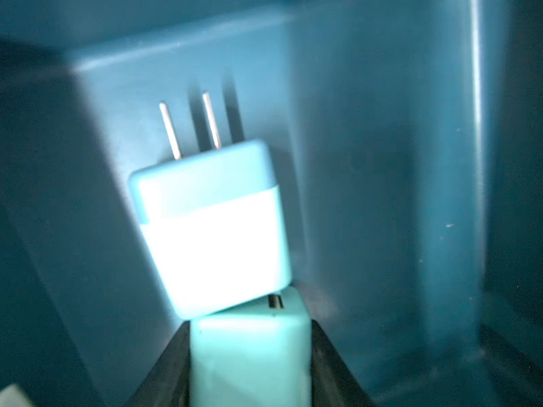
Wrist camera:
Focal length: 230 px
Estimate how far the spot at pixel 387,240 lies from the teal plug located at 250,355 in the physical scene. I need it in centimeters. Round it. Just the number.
8
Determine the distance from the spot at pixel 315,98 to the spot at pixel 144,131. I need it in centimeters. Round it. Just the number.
7
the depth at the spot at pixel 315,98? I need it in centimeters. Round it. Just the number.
9
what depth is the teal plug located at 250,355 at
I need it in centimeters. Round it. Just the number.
7
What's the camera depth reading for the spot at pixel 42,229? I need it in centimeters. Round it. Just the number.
7
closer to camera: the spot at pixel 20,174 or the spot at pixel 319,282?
spot at pixel 20,174
